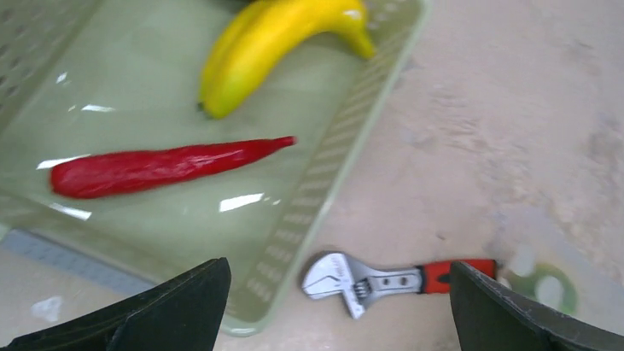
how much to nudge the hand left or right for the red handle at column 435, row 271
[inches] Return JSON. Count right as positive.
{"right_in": 3.5}

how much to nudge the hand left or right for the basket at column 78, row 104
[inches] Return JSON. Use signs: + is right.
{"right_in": -7.5}

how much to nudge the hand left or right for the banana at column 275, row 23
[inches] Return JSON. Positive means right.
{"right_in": -2.0}

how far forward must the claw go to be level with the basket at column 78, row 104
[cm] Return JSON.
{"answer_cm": 14.7}

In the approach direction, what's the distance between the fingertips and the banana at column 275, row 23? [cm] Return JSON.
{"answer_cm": 18.5}

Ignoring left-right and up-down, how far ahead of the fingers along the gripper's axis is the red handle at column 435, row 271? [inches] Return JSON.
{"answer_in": 4.9}

